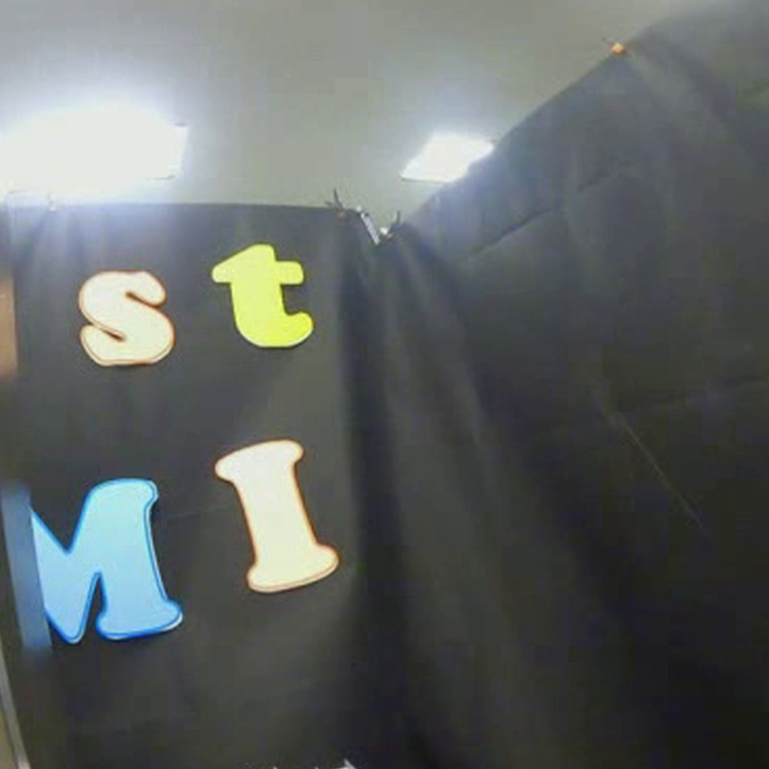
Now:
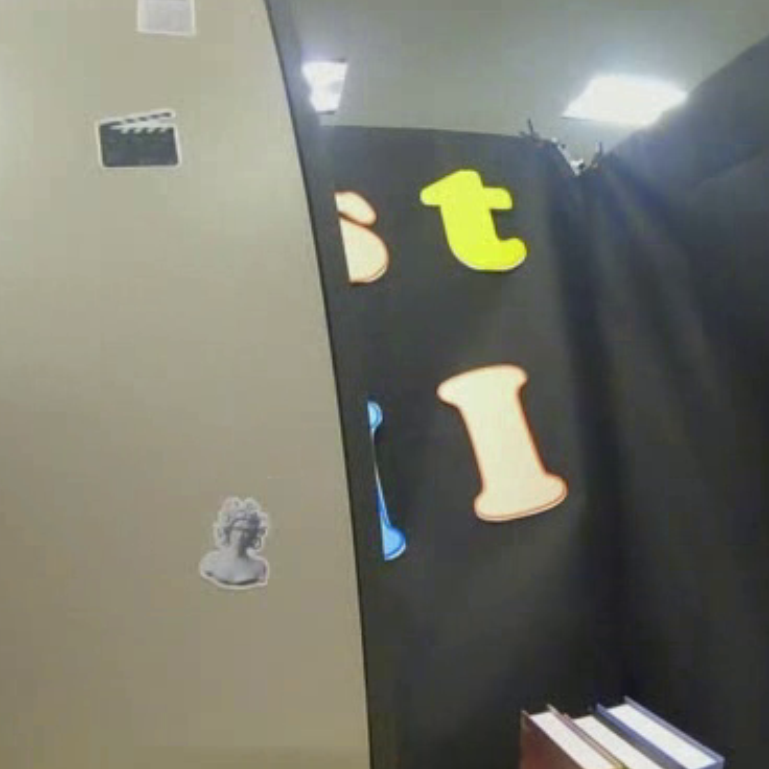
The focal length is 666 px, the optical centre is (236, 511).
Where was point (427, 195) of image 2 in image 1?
[219, 272]
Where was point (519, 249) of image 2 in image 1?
[305, 323]
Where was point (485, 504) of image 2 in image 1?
[258, 576]
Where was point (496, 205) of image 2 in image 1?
[286, 280]
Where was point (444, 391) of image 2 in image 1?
[220, 468]
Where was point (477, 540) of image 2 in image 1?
[249, 610]
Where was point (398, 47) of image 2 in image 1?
[240, 116]
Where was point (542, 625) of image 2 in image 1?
[317, 690]
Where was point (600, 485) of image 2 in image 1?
[377, 554]
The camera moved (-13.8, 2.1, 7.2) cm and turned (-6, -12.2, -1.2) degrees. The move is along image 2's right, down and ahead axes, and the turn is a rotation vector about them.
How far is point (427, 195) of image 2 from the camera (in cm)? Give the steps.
In image 1: (219, 272)
Lens distortion: too large to triangulate
Depth ≈ 120.4 cm
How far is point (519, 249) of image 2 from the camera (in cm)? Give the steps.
In image 1: (305, 323)
Lens distortion: too large to triangulate
Depth ≈ 116.2 cm
